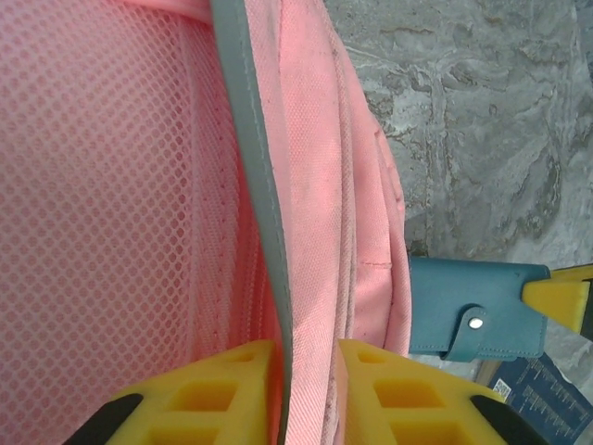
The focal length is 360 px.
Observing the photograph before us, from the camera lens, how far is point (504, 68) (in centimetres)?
37.2

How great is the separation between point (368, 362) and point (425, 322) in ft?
0.680

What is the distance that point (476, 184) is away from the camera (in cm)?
34.3

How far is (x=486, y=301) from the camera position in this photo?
26.2 centimetres

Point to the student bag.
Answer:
(130,184)

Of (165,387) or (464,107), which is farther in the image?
(464,107)

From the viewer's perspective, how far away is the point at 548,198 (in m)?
0.411

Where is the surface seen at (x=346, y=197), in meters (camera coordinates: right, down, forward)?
(0.015, -0.008, 0.118)

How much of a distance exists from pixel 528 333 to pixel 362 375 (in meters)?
0.253

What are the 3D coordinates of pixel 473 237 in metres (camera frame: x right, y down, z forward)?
(0.161, 0.014, 0.339)

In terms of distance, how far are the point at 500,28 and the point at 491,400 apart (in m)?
0.423

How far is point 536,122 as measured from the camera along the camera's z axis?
1.316 feet

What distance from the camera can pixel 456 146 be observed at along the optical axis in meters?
0.329

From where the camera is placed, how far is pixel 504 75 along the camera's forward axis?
37.2 cm

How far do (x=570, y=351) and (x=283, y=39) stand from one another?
20.07 inches

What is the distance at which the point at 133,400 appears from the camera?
63 millimetres

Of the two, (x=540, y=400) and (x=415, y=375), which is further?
(x=540, y=400)

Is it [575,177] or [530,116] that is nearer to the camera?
[530,116]
